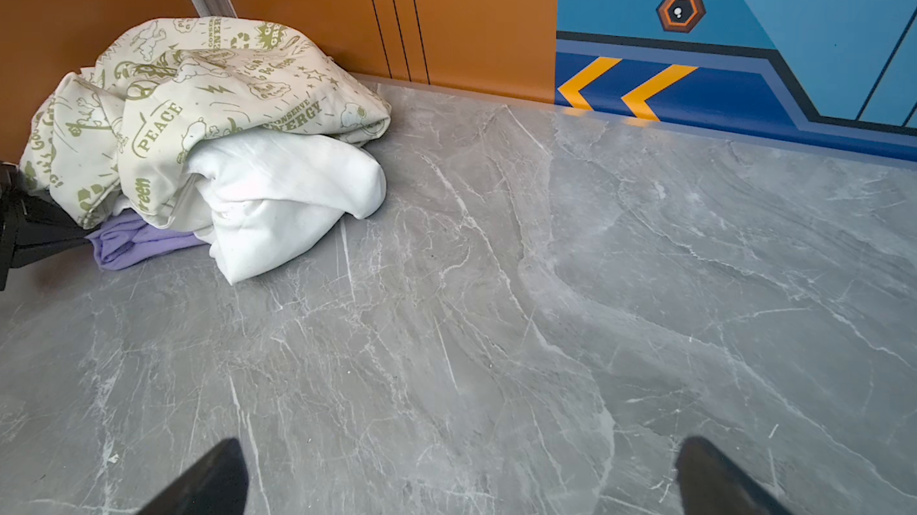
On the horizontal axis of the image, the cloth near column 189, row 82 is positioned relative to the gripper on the left.
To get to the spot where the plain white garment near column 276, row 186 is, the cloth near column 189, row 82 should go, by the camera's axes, 8.4 centimeters to the right, 9.3 centimeters down and 0.5 centimeters back.
